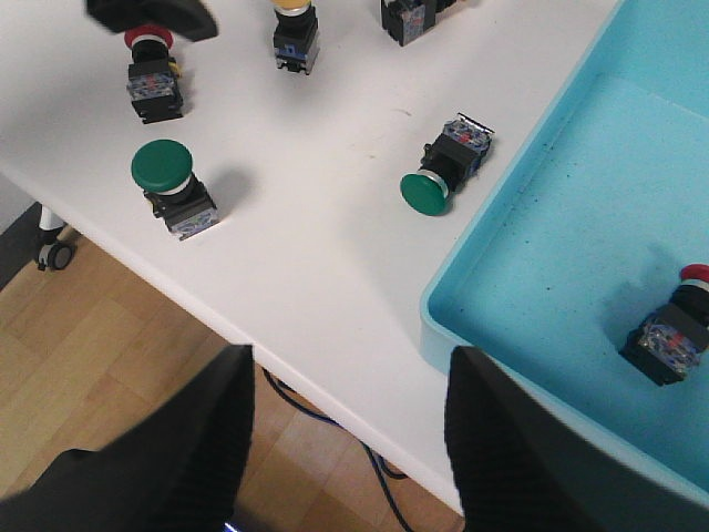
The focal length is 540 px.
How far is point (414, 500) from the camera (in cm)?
103.3
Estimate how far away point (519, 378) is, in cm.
26.4
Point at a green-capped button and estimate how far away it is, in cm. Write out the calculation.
Location: (161, 166)
Edge pixels: (131, 166), (192, 166)
Span in pixels = 192 - 131 = 61 px
Real span ≈ 3.7 cm
Depth = focal length × real span / span in pixels = 540 × 3.7 / 61 = 32.8 cm
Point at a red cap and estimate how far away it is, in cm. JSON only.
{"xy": [698, 272], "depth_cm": 35.5}
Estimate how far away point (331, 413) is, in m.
0.363
